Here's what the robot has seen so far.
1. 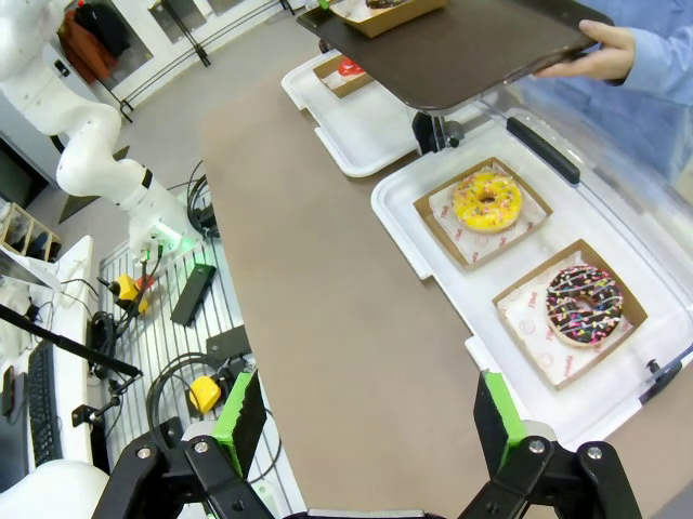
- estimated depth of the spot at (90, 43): 294 centimetres
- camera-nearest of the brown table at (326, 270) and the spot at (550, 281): the spot at (550, 281)
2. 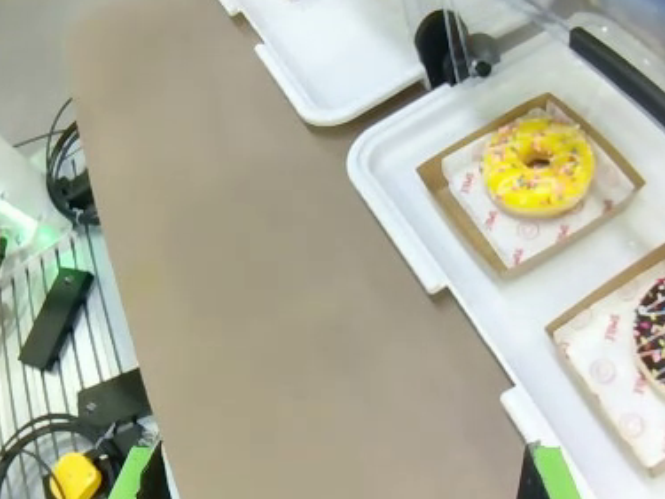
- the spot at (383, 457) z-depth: 45 centimetres
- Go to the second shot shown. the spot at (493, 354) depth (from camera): 46 centimetres
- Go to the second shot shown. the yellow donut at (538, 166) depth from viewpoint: 51 centimetres
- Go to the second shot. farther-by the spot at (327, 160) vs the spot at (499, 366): 16 centimetres
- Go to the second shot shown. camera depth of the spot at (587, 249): 48 centimetres
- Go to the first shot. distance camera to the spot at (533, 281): 44 centimetres
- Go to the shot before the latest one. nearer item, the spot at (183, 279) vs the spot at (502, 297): the spot at (502, 297)
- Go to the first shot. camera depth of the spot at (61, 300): 98 centimetres
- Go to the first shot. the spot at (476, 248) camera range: 50 centimetres
